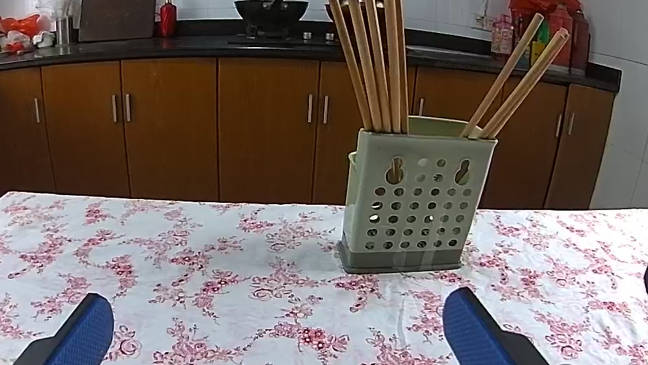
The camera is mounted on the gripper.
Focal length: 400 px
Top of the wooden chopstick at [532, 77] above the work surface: 24.3 cm
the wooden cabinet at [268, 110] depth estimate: 146.0 cm
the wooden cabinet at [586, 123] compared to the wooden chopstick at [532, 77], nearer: the wooden chopstick
